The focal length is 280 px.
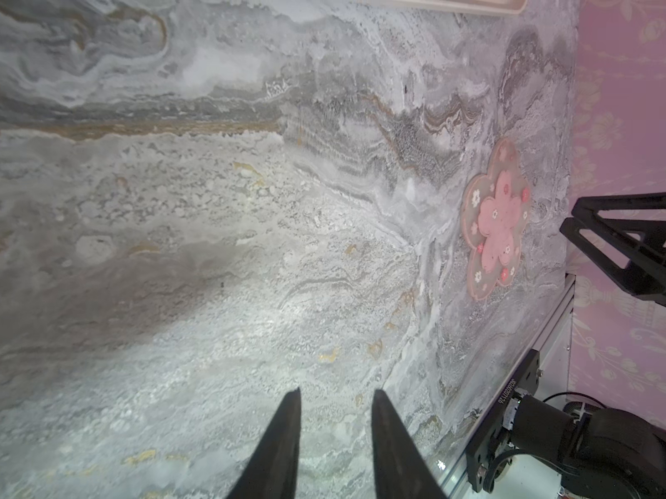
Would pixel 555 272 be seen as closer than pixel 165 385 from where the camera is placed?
No

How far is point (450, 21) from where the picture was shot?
0.203 m

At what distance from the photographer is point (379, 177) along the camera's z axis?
0.592 ft

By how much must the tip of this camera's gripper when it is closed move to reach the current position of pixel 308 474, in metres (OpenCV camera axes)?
(-0.016, 0.082, 0.082)

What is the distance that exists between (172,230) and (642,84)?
617 millimetres

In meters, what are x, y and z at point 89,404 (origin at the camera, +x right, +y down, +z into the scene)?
(-0.089, 0.053, 0.105)

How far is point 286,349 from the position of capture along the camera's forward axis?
15.5 centimetres

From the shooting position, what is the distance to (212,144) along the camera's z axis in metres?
0.118

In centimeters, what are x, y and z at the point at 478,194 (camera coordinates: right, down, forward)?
(13.8, -4.9, 26.3)

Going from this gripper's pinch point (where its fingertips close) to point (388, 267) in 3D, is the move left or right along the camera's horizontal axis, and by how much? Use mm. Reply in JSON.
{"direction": "right", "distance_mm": 38}

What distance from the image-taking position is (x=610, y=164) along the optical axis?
442mm

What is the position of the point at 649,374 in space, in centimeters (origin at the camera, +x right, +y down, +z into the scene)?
(58.1, 21.4, 50.8)

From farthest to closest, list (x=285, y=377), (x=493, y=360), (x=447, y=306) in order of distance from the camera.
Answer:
(x=493, y=360)
(x=447, y=306)
(x=285, y=377)

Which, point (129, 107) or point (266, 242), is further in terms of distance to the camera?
point (266, 242)

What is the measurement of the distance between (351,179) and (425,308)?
125mm

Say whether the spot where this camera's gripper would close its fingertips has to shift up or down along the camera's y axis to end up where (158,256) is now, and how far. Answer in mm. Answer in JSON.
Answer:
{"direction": "up", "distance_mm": 47}

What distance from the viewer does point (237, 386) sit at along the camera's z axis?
140mm

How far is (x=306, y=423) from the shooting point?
0.562 feet

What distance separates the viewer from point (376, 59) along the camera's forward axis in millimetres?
165

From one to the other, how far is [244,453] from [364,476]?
0.368 ft

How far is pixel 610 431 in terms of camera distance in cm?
29.0

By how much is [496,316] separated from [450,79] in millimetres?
248

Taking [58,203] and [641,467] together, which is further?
[641,467]

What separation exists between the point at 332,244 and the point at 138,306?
0.313 ft

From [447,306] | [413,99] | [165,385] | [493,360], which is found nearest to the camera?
[165,385]

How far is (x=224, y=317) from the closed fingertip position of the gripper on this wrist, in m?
0.066

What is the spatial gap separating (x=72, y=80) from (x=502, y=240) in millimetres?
351
